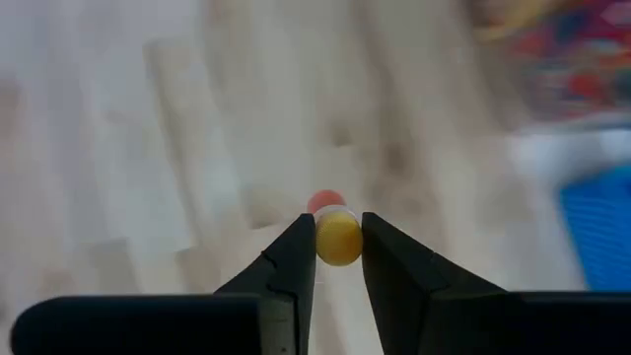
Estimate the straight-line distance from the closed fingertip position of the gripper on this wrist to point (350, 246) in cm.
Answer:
1.1

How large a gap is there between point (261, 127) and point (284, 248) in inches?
7.02

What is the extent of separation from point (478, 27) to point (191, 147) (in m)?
0.245

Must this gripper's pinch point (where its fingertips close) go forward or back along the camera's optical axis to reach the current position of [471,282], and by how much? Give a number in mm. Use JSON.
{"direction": "back", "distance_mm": 47}

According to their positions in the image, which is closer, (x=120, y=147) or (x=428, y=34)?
(x=120, y=147)

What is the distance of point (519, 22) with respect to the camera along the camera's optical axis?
22.1 centimetres

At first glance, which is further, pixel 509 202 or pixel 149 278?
pixel 509 202

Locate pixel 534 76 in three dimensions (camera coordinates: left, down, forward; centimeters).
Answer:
(-16.8, -7.5, 24.2)

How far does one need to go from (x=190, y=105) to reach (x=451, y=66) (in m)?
0.210

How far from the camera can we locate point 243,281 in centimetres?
6.3

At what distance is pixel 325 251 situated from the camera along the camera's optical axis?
98 millimetres

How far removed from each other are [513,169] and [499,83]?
73 mm

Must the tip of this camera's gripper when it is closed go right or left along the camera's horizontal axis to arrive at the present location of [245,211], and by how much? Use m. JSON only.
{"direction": "left", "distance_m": 0.061}

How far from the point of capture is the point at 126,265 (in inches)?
9.07

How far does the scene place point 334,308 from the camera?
24.5cm

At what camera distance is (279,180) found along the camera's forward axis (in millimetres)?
245

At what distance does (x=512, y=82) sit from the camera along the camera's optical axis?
0.265 metres

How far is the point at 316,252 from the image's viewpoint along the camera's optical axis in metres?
0.097

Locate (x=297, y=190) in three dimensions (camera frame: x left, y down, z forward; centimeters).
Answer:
(1.3, 1.1, 24.6)

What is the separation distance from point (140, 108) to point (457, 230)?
10.33 inches

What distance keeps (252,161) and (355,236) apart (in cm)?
15.9

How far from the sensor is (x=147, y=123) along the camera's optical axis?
0.236 m

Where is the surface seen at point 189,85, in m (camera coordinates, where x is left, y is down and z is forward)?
(0.093, -0.068, 0.240)

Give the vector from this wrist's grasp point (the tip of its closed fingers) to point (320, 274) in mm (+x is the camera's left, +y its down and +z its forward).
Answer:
(5, 57, 136)

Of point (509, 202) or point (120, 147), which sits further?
point (509, 202)
